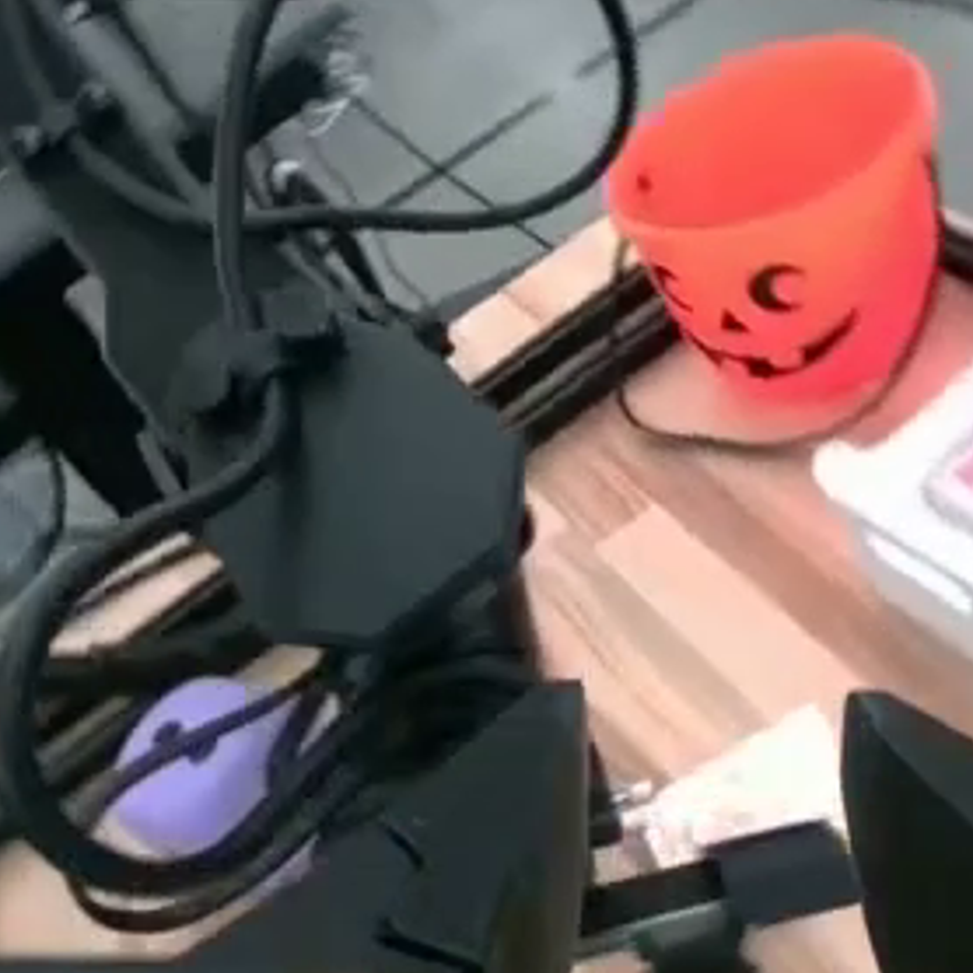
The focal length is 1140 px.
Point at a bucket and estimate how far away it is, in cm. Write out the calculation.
Location: (775, 166)
Edge pixels: (768, 48), (779, 402)
Size in pixels = √((779 − 768)² + (402 − 48)²) = 354 px
Real size ≈ 20.3 cm
Distance = focal length × real size ÷ size in pixels = 1140 × 20.3 ÷ 354 = 65.4 cm
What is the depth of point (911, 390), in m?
0.63
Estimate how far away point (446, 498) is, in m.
0.23
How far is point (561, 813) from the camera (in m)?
0.09
